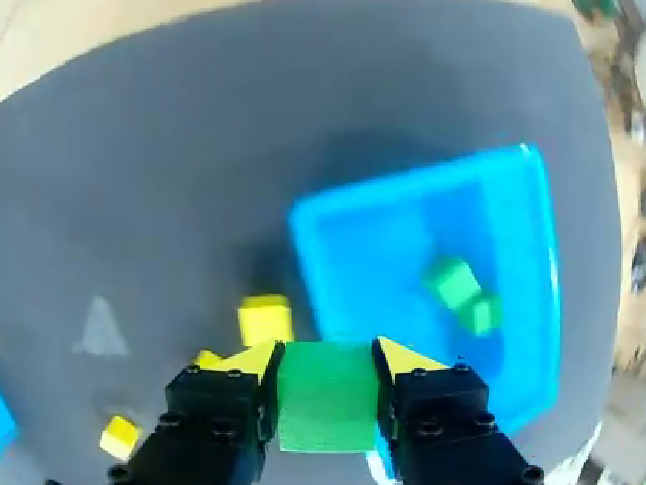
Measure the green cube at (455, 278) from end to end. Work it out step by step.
Physical span ≈ 3.1 cm
Opposite edges: (435, 294), (470, 268)
Apparent span = √((470 − 435)² + (294 − 268)²) = 44 px
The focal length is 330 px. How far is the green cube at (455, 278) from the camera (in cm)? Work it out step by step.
Distance = focal length × physical span ÷ apparent span = 330 × 3.1 ÷ 44 = 23.2 cm
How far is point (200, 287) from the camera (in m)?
0.231
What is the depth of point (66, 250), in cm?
21.1
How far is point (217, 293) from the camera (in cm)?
23.4
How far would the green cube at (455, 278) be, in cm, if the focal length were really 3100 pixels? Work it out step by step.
Distance = focal length × physical span ÷ apparent span = 3100 × 3.1 ÷ 44 = 218.4 cm
